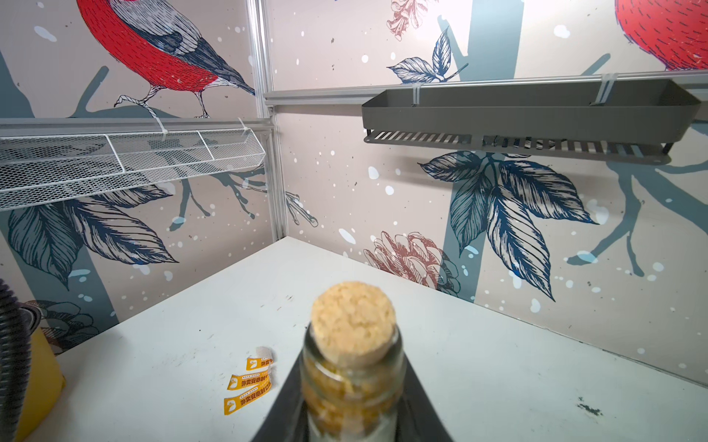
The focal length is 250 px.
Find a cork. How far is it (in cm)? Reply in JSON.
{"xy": [352, 318], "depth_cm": 6.6}
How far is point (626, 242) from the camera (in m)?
0.426
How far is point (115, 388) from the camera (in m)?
0.383
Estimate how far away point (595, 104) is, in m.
0.359
